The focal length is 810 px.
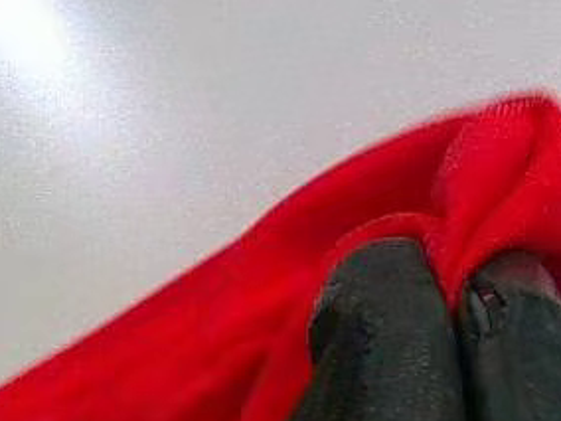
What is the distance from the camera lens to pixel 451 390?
6.4 centimetres

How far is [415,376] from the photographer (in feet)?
0.208

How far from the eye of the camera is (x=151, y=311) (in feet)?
0.730

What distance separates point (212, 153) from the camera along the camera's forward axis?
294mm

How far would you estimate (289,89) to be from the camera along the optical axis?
302 mm

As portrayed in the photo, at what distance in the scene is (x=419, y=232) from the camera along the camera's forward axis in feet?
0.278

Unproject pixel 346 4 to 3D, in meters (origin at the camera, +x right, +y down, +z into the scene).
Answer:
(0.027, -0.084, 0.328)

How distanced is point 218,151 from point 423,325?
0.229m

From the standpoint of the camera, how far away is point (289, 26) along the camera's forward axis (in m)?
0.332

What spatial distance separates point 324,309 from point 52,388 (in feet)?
0.527

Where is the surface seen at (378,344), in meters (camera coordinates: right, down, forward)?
(0.008, 0.011, 0.067)

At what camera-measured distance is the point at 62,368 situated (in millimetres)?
222

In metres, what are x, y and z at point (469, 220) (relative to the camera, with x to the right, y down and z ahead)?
(0.020, 0.001, 0.085)

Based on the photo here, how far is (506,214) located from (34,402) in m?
0.166

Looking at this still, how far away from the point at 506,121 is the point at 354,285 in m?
0.034

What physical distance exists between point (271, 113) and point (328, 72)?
0.027m

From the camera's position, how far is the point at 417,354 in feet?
0.216
